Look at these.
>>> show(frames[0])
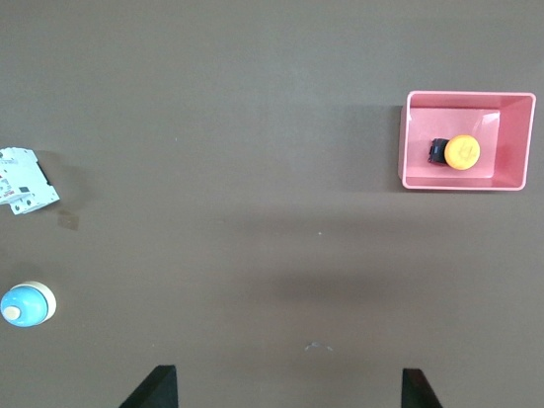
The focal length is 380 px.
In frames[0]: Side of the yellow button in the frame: right.
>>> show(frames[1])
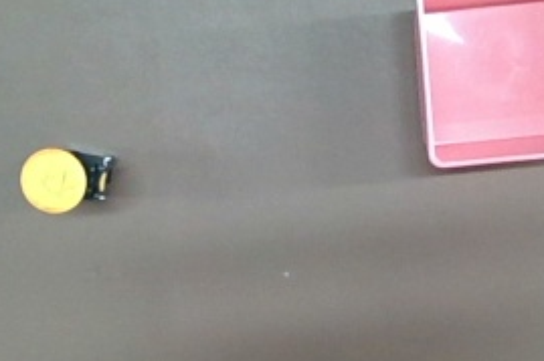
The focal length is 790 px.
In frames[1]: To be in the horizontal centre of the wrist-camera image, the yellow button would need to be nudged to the right.
